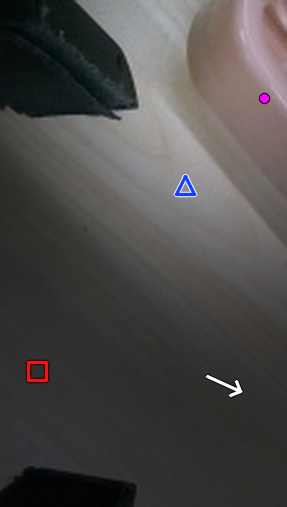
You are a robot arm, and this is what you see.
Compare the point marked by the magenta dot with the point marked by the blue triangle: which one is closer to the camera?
The point marked by the magenta dot.
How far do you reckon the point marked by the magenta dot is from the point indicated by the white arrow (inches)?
Around 3.7 inches.
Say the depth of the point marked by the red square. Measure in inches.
Around 6.3 inches.
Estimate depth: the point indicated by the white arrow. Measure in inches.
Around 6.8 inches.
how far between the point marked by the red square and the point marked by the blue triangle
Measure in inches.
Around 2.9 inches.
